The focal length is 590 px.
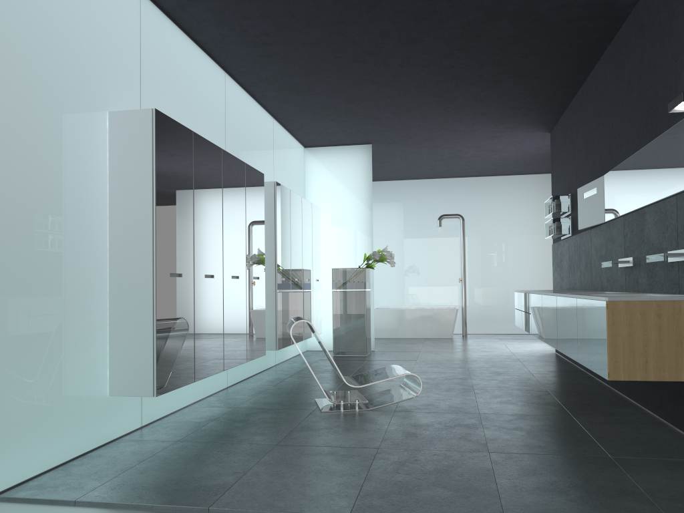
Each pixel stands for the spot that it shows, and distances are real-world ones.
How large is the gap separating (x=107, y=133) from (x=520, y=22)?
4.07 m

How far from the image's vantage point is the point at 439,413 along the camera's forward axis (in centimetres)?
543

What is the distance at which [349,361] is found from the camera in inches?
366

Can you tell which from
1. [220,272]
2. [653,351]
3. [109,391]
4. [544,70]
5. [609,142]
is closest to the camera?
[653,351]

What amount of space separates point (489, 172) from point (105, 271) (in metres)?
10.8

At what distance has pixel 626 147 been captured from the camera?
596 cm

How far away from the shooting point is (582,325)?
185 inches

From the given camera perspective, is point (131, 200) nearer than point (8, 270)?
No

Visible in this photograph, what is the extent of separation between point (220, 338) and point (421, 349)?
5938 millimetres

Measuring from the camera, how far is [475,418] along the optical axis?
5.23m

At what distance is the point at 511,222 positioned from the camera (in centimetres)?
1405

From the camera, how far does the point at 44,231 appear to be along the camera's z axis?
3875 mm

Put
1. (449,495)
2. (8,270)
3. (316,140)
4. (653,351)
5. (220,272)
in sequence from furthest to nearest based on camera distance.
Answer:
(316,140) → (220,272) → (653,351) → (8,270) → (449,495)

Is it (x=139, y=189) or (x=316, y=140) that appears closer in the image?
(x=139, y=189)

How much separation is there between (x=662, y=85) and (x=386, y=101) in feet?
13.4

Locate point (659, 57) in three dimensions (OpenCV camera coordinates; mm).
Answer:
(2674, -1788, 4986)

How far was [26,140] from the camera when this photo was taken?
3.72 metres

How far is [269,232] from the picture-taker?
7.76 m

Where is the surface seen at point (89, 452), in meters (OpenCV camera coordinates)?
(-1.83, 1.33, 4.29)

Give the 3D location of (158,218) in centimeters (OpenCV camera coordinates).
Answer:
(-142, -39, 458)

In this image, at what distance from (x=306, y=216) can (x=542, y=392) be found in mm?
4609

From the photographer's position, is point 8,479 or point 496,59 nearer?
point 8,479

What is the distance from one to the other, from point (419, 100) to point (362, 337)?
12.9ft
